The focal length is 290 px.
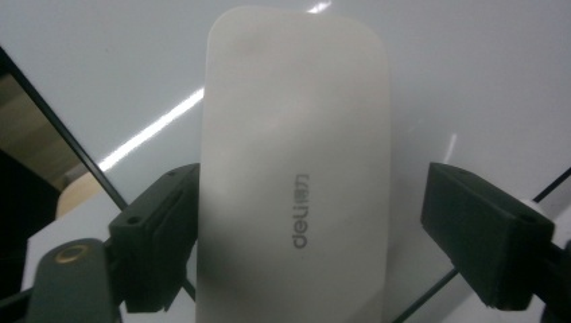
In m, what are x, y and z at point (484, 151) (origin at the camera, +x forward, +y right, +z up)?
(0.132, 0.090, 0.005)

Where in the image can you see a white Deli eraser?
[296,167]

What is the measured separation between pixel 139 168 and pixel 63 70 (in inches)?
1.73

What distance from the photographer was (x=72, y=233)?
11.50 inches

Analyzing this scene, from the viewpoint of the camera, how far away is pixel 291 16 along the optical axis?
0.100 metres

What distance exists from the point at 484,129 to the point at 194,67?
128 millimetres

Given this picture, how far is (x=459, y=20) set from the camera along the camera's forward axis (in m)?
0.128

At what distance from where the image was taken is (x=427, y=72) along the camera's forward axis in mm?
126

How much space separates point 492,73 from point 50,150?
5.745 feet

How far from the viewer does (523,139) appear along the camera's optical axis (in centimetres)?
13.5

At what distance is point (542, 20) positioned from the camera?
13.5cm

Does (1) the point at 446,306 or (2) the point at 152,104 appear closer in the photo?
(2) the point at 152,104

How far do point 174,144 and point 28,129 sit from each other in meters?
1.596

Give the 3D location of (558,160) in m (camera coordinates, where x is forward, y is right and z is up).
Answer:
(0.139, 0.131, 0.000)

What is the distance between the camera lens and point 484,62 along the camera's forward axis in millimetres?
130

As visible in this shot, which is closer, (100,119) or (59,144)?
(100,119)

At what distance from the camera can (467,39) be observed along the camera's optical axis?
12.9 cm

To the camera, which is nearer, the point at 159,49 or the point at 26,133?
the point at 159,49
